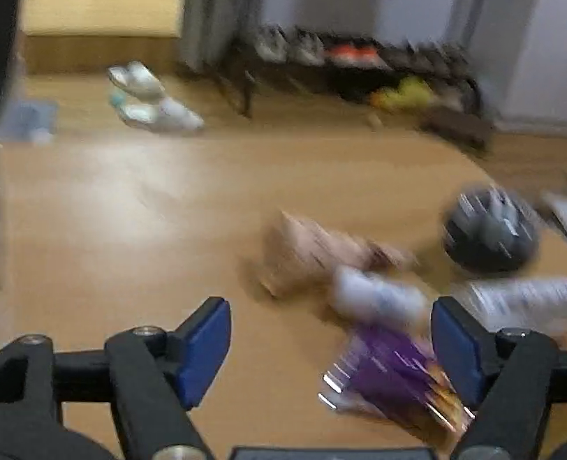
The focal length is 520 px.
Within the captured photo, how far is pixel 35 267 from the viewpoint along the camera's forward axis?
290 mm

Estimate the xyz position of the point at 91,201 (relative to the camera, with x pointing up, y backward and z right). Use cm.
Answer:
(1.8, -35.3, -13.7)

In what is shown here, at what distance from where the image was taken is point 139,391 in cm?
8.4

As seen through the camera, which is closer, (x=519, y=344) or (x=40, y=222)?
(x=519, y=344)

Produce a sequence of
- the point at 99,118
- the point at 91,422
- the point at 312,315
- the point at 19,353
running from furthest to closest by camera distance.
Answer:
the point at 99,118 > the point at 312,315 > the point at 91,422 > the point at 19,353

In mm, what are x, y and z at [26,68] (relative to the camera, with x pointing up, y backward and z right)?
(626, -1851, -1055)

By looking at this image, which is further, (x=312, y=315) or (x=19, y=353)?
(x=312, y=315)

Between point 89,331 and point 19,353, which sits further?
point 89,331

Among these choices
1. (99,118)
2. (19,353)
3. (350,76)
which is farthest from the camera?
(350,76)

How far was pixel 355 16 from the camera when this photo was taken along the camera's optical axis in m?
2.064

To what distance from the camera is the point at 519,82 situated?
1931 mm

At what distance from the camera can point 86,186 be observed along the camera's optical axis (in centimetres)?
36.9

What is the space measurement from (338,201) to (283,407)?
0.661 ft

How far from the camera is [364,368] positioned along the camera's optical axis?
0.808 ft

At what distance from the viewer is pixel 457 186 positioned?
1.507 feet

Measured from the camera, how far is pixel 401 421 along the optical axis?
0.786 feet

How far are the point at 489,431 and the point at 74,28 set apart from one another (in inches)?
86.72

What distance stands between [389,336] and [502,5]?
2.077m

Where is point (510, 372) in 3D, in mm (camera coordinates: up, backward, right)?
(-27, -86, 41)

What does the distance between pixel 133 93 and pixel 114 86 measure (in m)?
0.134

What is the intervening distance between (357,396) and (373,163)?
27.0 cm

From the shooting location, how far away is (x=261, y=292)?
1.007 feet

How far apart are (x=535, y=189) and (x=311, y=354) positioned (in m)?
1.689
